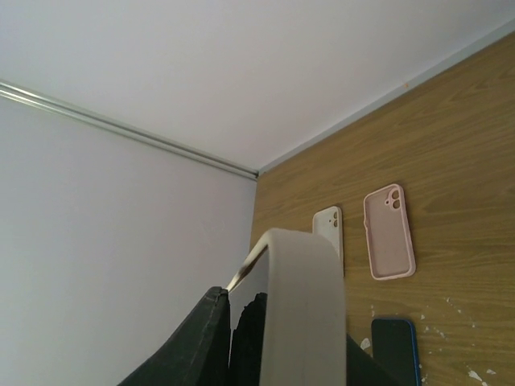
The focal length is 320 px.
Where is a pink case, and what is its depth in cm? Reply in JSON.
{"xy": [387, 227], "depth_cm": 51.8}
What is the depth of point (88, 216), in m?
0.762
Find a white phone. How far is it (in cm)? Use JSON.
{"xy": [327, 221], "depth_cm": 64.8}
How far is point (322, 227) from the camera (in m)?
0.657
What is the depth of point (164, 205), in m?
0.869
